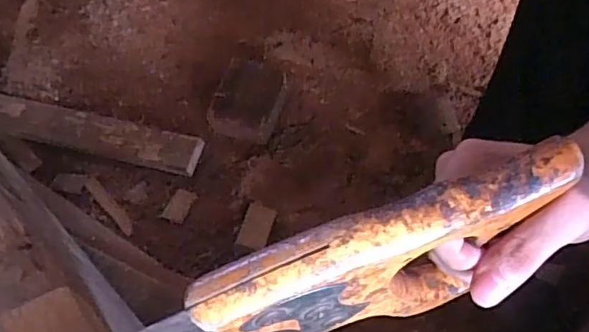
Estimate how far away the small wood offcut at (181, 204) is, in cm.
79.0
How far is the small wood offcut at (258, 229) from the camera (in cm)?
77.2
